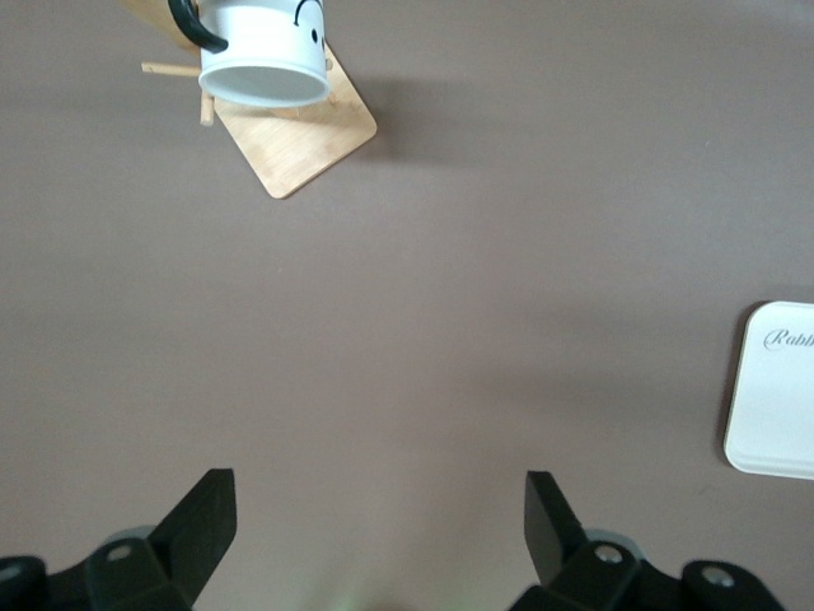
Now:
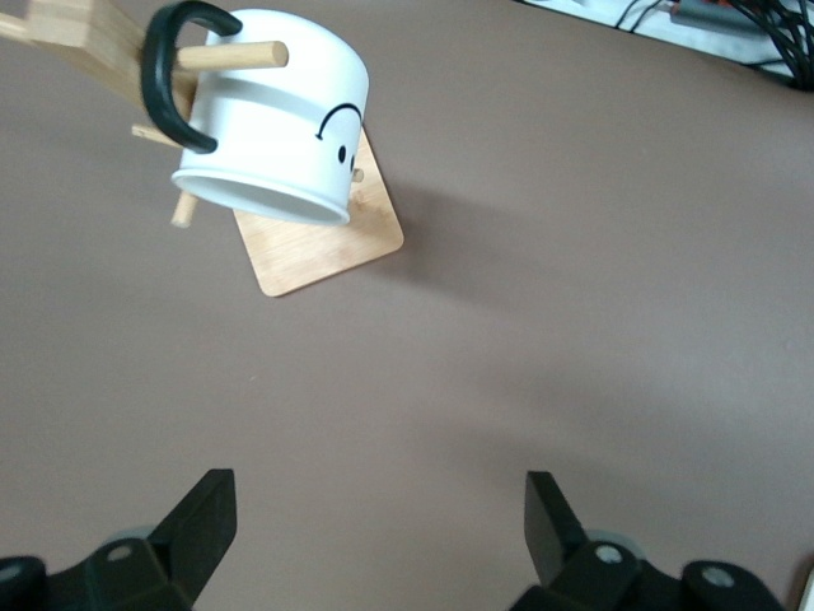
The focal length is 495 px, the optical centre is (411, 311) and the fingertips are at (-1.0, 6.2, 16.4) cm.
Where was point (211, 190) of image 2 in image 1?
[225, 90]
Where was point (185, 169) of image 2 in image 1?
[206, 69]
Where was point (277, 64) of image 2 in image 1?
out of view
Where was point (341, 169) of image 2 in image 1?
[316, 47]
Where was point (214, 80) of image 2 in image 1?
out of view
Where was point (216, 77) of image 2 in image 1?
out of view
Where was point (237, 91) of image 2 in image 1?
out of view
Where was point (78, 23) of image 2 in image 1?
out of view
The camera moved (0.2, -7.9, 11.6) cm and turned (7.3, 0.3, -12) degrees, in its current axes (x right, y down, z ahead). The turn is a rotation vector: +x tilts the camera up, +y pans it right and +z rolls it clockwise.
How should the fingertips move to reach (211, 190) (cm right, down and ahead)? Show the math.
In image 1: (225, 90)
Lens distortion: small
Corrected for the turn = (225, 90) rotated by (-7.3, -0.3, 12) degrees = (273, 129)
Disparity in x = 273 - 211 = 62 px
Pixels from centre = 273 - 411 = -138 px
Depth = (focal length × move right - pixels from centre × move ahead) / disparity = (495 × 0.2 - (-138) × 11.6) / 62 = (99 - (-1600.8)) / 62 = 1699.8 / 62 = 27.4 cm
Right of the camera = (x - centre x) × depth / focal length = (211 - 411) × 27.4 / 495 = -11.1 cm
Down from the camera = (y - centre y) × depth / focal length = (190 - 311) × 27.4 / 495 = -6.7 cm
Offset = (right, down, depth) - fingertips = (-11.1, -6.7, 27.4) - (-1.0, 6.2, 16.4) = (-10.1, -12.9, 11.0) cm
Is that point where the fingertips would close? no
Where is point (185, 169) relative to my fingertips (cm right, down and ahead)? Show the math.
In image 1: (206, 69)
Lens distortion: small
Corrected for the turn = (206, 69) rotated by (-7.3, -0.3, 12) degrees = (260, 107)
Disparity in x = 260 - 185 = 75 px
Pixels from centre = 260 - 411 = -151 px
Depth = (focal length × move right - pixels from centre × move ahead) / disparity = (495 × 0.2 - (-151) × 11.6) / 75 = (99 - (-1751.6)) / 75 = 1850.6 / 75 = 24.7 cm
Right of the camera = (x - centre x) × depth / focal length = (185 - 411) × 24.7 / 495 = -11.3 cm
Down from the camera = (y - centre y) × depth / focal length = (169 - 311) × 24.7 / 495 = -7.1 cm
Offset = (right, down, depth) - fingertips = (-11.3, -7.1, 24.7) - (-1.0, 6.2, 16.4) = (-10.3, -13.3, 8.3) cm
Is that point where the fingertips would close? no
